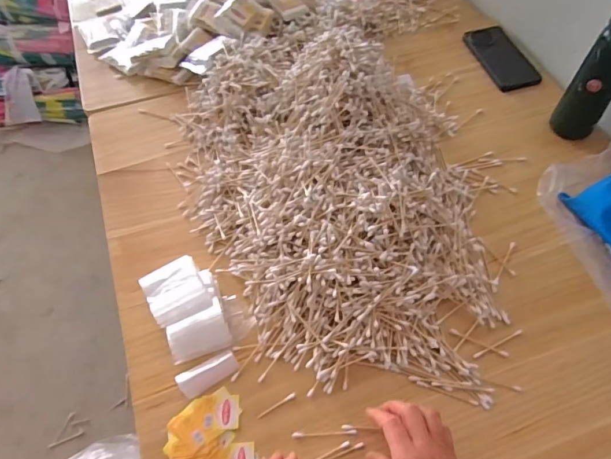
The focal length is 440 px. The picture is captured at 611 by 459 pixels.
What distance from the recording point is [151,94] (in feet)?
2.493

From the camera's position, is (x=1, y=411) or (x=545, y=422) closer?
(x=545, y=422)

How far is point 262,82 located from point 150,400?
462 millimetres

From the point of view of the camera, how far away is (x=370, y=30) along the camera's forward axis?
2.642 ft

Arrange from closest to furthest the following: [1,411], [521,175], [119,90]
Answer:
[521,175] → [119,90] → [1,411]

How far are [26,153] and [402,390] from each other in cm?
138.3

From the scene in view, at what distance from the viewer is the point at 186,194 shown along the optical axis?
634mm

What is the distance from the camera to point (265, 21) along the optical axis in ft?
2.506

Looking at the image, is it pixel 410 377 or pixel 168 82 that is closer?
pixel 410 377

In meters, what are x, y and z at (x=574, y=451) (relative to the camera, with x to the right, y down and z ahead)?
(0.275, 0.227, 0.425)

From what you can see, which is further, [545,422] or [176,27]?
[176,27]

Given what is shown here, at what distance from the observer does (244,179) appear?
60.7 centimetres

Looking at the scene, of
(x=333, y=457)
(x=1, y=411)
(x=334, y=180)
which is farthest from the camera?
(x=1, y=411)

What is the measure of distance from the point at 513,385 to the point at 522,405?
0.84 inches

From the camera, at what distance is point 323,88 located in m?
0.622

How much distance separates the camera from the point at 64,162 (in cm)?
133.7

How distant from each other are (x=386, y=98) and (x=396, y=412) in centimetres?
43.4

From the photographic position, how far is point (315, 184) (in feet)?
1.795

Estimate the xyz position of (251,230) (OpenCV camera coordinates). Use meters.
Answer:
(-0.071, 0.003, 0.573)

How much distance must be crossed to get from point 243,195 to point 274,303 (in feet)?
0.522

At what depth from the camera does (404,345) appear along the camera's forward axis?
484 millimetres

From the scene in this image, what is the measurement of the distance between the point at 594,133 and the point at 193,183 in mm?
576

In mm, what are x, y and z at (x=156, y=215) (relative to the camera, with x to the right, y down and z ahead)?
(-208, -17, 616)
